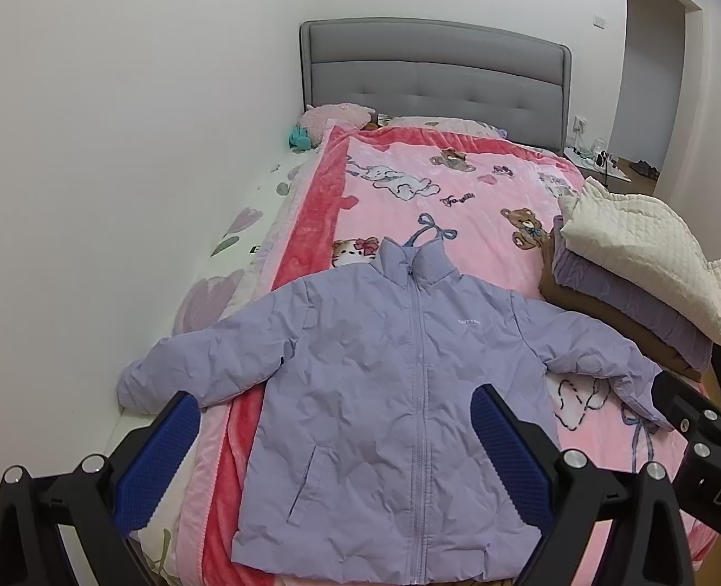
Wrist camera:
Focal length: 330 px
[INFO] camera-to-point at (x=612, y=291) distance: 0.6 meters
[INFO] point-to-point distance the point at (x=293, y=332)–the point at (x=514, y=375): 0.4 meters
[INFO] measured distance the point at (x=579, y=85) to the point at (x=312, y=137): 1.7 meters
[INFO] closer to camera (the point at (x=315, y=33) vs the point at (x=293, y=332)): the point at (x=293, y=332)
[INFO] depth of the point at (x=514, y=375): 0.6 meters
